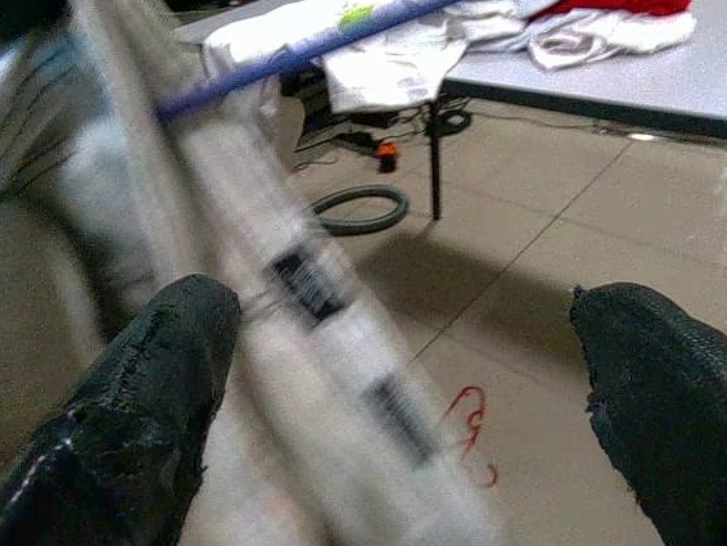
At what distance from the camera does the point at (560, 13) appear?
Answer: About 49.2 cm.
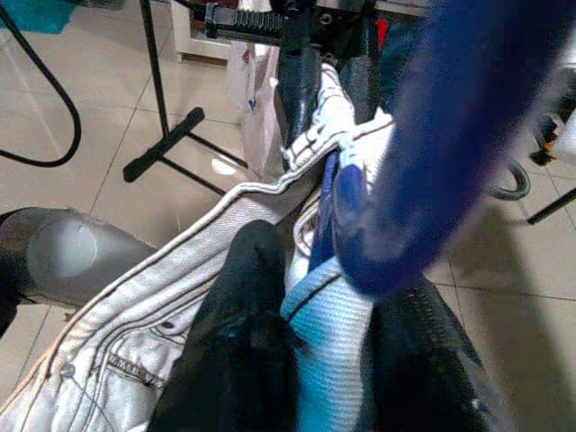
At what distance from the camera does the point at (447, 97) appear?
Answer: About 6.1 cm.
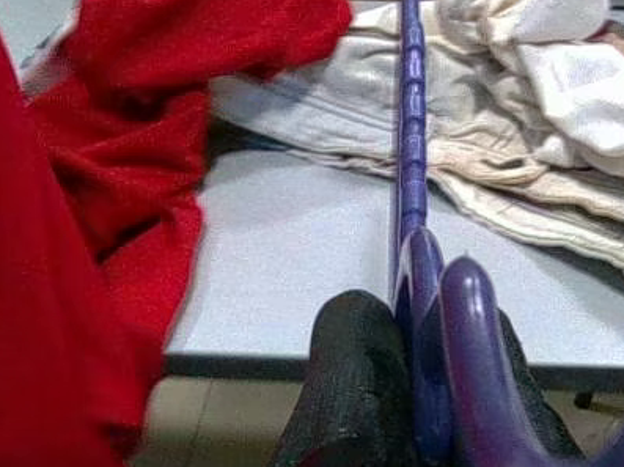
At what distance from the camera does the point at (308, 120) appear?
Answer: About 43.1 cm.
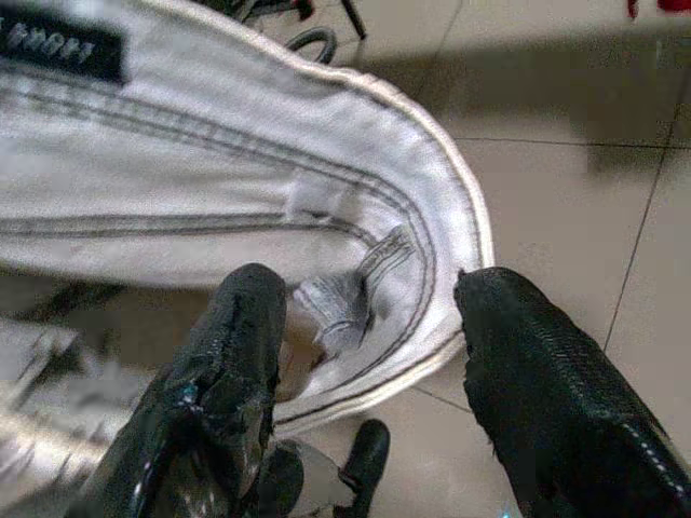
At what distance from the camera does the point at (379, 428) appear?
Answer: About 78.4 cm.
